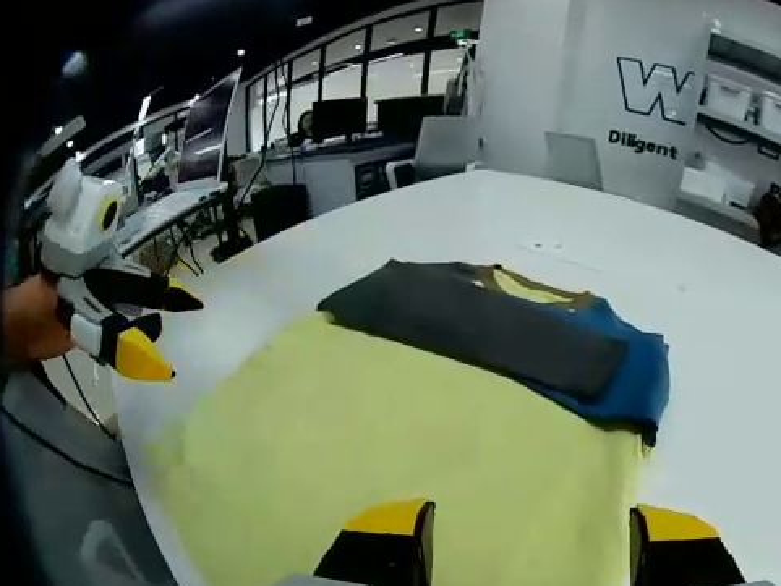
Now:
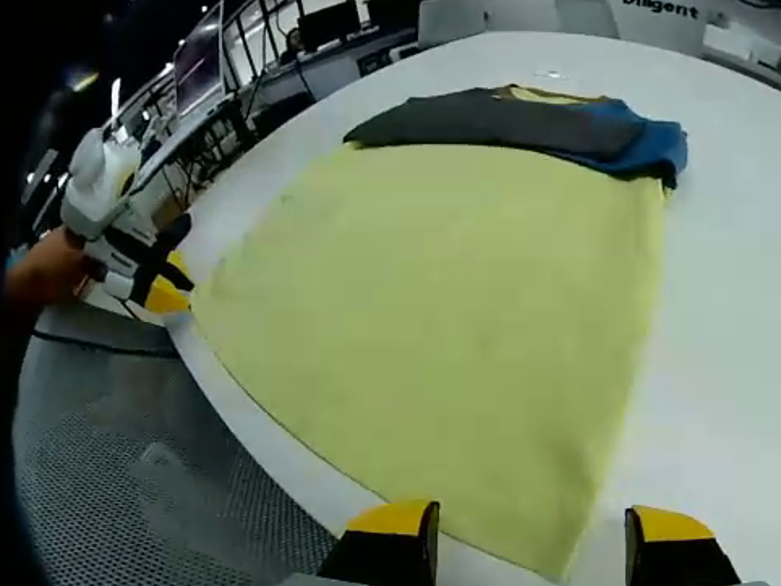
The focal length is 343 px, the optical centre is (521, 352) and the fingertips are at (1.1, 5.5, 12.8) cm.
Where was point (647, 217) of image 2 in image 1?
[622, 487]
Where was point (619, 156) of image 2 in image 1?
[599, 395]
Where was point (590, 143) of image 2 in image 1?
[570, 375]
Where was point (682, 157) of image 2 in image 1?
[664, 395]
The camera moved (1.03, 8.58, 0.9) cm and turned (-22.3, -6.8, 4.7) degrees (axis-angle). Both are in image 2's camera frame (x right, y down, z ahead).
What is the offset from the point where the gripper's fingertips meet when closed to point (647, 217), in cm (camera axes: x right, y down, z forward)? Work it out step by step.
In image 1: (622, 487)
Lens distortion: too large to triangulate
Depth by eye ≈ 19.8 cm
Right of the camera ≈ 8.1 cm
Down from the camera ≈ -8.7 cm
From the fingertips = (right, down, depth) - fingertips = (8.1, -8.7, 19.8) - (1.1, 5.5, 12.8) = (7.0, -14.2, 7.0) cm
Between the fingers? no
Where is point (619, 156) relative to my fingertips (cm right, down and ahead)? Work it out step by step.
In image 1: (599, 395)
Lens distortion: too large to triangulate
Depth by eye ≈ 23.8 cm
Right of the camera ≈ 8.0 cm
Down from the camera ≈ -16.1 cm
From the fingertips = (right, down, depth) - fingertips = (8.0, -16.1, 23.8) - (1.1, 5.5, 12.8) = (6.9, -21.6, 11.0) cm
Between the fingers? no
